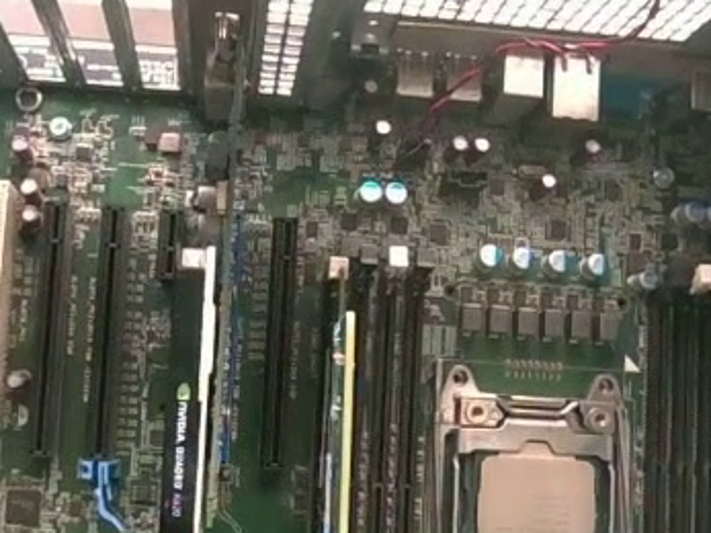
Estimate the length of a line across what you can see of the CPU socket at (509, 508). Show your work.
True size ≈ 7.4 cm
Edges: (429, 506), (625, 512)
Size in pixels = √((625 - 429)² + (512 - 506)²) = 196 px
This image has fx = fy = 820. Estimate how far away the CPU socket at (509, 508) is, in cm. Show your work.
Depth = focal length × true size / size in pixels = 820 × 7.4 / 196 = 31.0 cm
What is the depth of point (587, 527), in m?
0.293
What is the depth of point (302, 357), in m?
0.297
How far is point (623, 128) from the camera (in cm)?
31.1
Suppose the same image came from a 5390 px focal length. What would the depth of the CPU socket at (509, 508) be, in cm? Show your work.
Depth = focal length × true size / size in pixels = 5390 × 7.4 / 196 = 203.5 cm
